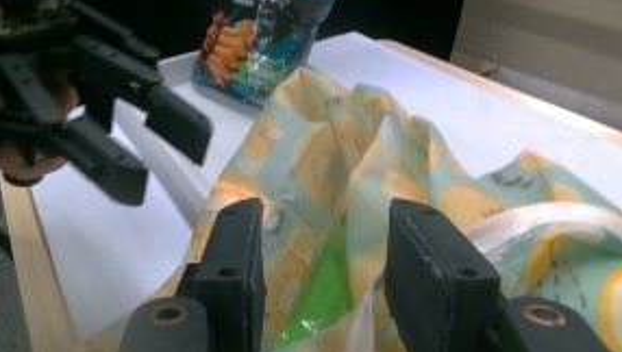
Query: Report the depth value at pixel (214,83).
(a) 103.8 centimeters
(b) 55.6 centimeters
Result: b
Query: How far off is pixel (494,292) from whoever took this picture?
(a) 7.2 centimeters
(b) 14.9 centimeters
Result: a
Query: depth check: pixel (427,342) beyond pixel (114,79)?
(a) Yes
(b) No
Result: b
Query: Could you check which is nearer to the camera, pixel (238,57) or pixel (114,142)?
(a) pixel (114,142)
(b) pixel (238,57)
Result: a
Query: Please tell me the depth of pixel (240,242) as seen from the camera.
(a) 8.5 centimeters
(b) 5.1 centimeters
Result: a
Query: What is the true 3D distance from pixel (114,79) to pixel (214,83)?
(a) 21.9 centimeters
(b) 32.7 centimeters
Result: b
